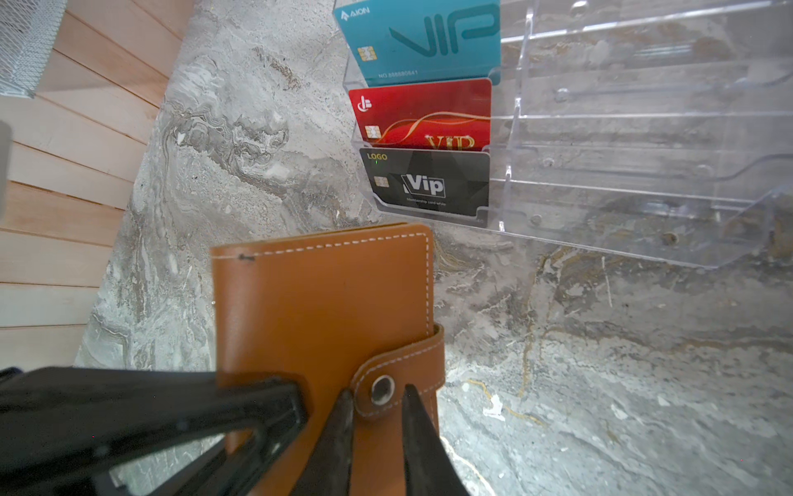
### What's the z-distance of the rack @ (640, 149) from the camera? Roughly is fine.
158 millimeters

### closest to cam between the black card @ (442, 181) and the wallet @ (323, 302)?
The wallet

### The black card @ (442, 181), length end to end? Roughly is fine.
84 millimeters

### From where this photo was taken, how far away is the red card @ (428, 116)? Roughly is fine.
160 millimeters

